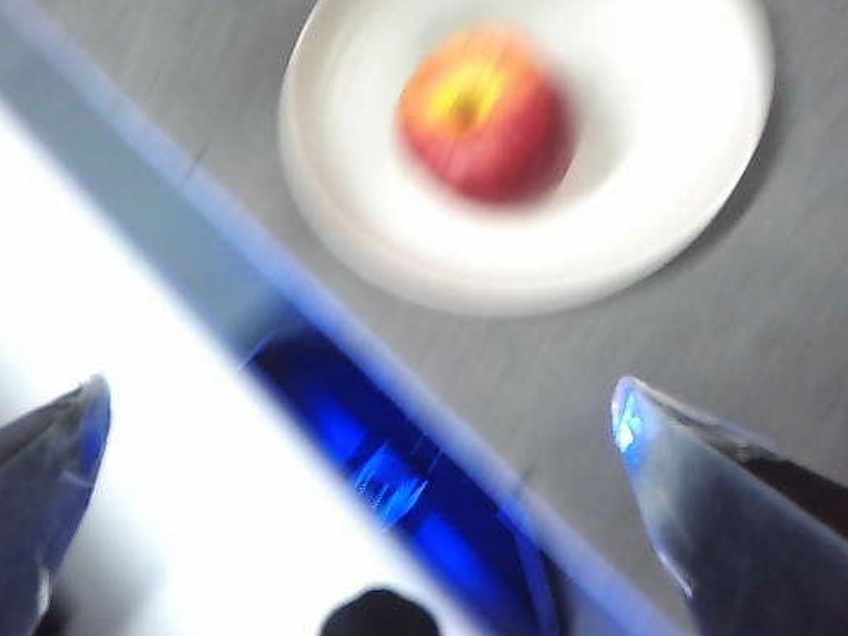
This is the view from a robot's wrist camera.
If the apple at [480, 105] were moved to the opposite side of the gripper, would it then be to the right of the gripper from the camera's view? -> no
Which of the image's two halves, left or right, should you print if you want the part of the plate at [643, 15] out of the print? -> left
